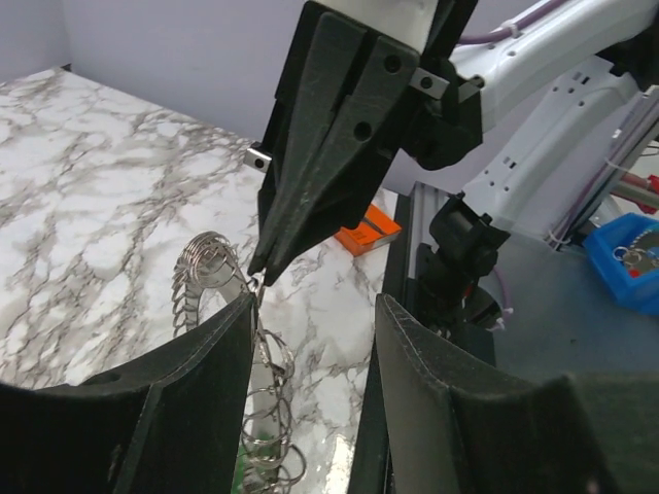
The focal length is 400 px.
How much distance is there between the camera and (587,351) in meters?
0.583

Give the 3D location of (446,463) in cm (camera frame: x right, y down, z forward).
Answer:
(1.8, 3.3, 6.1)

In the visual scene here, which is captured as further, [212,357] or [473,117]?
[473,117]

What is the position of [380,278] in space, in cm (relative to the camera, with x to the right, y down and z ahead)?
(6.9, 3.8, 58.1)

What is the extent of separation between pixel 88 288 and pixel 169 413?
1.408 feet

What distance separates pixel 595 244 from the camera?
0.750 meters

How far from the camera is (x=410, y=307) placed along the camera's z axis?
1.797 ft

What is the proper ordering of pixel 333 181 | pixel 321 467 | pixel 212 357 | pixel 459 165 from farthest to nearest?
1. pixel 459 165
2. pixel 321 467
3. pixel 333 181
4. pixel 212 357

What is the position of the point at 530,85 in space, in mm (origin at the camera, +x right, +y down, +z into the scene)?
(167, -140, 337)

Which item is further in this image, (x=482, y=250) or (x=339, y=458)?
(x=482, y=250)

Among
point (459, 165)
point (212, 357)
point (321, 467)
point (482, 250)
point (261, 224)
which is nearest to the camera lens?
point (212, 357)

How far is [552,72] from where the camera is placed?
1.110ft

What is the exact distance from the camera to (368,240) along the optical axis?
601mm

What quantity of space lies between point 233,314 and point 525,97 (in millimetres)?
331

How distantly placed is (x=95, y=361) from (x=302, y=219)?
1.013 ft

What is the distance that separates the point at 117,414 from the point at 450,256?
498mm

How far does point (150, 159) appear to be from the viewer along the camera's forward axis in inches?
24.99

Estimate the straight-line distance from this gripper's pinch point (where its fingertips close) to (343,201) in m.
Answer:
0.087

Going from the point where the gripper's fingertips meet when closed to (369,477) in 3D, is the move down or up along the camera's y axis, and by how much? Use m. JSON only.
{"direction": "down", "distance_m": 0.187}

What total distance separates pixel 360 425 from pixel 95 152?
547 millimetres

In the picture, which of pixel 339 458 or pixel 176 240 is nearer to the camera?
pixel 339 458

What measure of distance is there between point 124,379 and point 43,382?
0.357m

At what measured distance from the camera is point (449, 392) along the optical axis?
61 millimetres

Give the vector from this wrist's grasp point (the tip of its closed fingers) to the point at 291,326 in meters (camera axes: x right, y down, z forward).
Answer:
(-0.040, 0.068, 0.319)

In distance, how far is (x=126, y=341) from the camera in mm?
396

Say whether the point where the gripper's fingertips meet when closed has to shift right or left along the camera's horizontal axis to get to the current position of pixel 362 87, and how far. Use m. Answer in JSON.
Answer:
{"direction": "right", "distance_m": 0.020}

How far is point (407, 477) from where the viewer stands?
85mm
